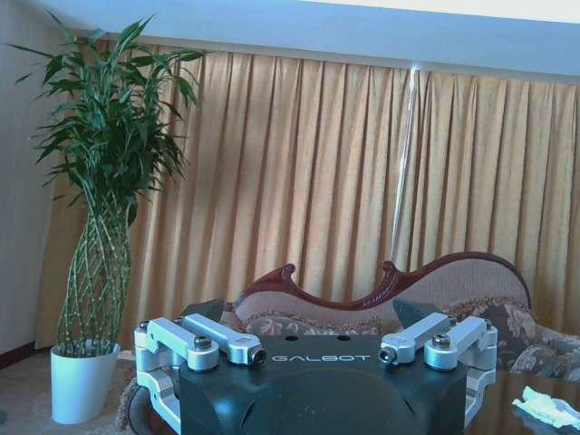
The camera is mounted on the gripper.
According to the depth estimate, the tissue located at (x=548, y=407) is 2.0 ft from the camera.
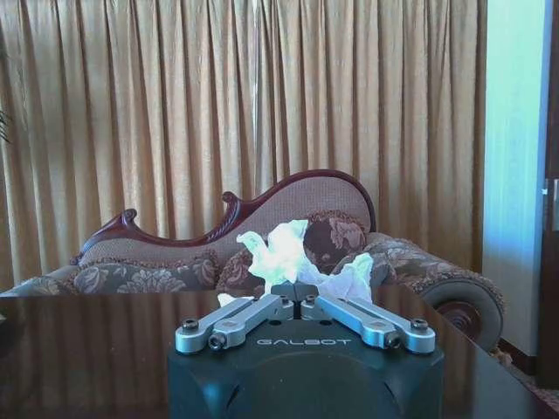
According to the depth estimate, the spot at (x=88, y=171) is 8.0 ft from the camera.
